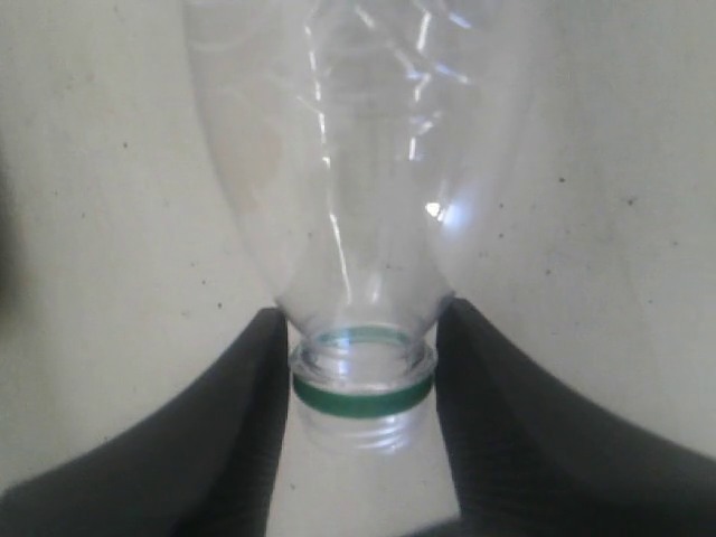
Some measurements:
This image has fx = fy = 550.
- In terms of distance from the camera, by what margin does point 147,39 exceed point 533,486? A rough figure will do.
- 0.09 m
- In three-dimensional space, how far apart are point 223,105 and point 147,39? A rough figure will do.
- 0.03 m
- Q: distance between point 689,423 and point 236,40? A rough figure will do.
- 0.14 m
